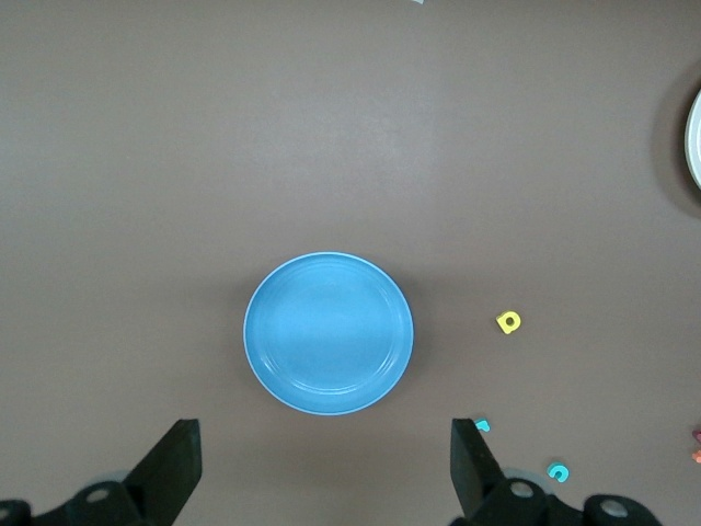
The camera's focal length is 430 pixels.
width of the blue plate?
19.8 cm

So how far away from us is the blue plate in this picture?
51.7 cm

